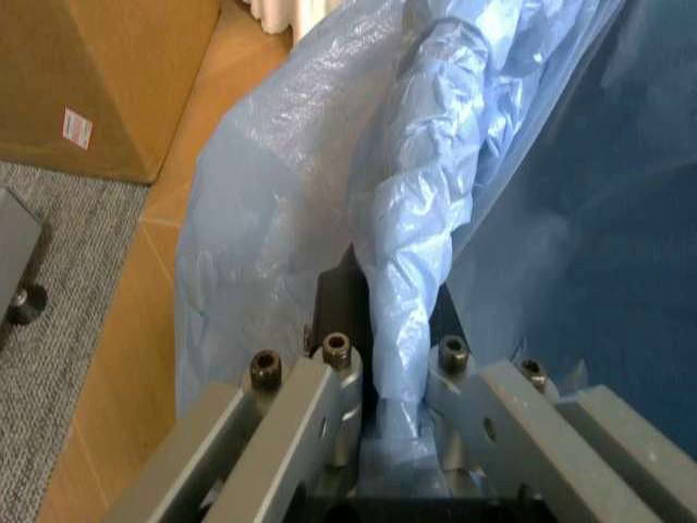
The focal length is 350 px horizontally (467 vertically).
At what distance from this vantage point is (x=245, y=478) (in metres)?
0.063

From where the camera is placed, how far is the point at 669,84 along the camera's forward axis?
0.162 m

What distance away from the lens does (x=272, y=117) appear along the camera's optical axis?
0.568 ft

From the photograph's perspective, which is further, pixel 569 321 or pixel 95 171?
pixel 95 171

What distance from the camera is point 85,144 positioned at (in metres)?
0.454

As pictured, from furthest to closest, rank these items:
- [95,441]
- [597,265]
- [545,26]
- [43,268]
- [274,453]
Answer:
[43,268]
[95,441]
[597,265]
[545,26]
[274,453]

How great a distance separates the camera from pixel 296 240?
166 millimetres

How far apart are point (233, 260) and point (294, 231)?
0.101 ft

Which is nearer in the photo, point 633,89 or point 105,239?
point 633,89

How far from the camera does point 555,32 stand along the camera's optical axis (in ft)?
0.426

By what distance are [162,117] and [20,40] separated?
0.161m

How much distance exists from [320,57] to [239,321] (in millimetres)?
105

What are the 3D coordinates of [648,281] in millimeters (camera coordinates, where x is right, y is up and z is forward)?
(181, -8, 210)

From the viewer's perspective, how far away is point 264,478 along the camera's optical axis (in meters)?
0.063

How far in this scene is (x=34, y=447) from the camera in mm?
375

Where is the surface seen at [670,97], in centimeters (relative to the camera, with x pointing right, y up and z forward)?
(15.2, 5.8, 16.5)

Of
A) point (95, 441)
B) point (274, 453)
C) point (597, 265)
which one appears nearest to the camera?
point (274, 453)

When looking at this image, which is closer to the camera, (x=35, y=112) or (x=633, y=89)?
(x=633, y=89)

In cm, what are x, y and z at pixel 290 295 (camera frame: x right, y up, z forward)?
(-2.5, -1.1, 15.9)

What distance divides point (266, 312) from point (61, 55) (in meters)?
0.371

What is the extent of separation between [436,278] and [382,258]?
1.6cm

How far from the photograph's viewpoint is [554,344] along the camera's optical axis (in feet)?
0.830

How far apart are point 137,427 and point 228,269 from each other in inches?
12.34
